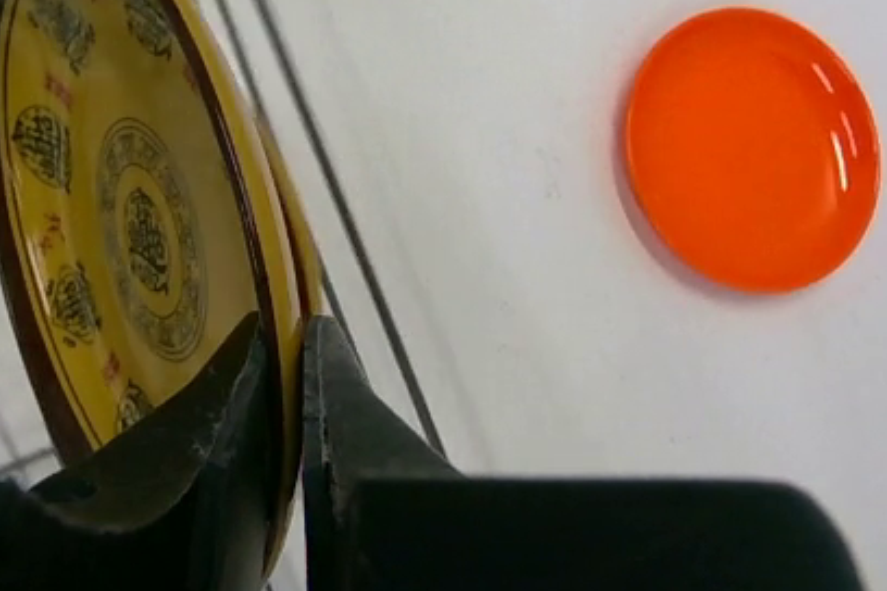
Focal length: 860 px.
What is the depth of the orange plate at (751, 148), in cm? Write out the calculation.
Physical size ≈ 15.1 cm
Edge pixels: (750, 7), (750, 292)
Size in the image = 292 - 7 = 285 px
Distance = focal length × physical size / size in the image = 860 × 15.1 / 285 = 45.6 cm
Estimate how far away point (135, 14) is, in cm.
17.2
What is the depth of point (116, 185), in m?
0.202
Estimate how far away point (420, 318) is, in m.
0.406
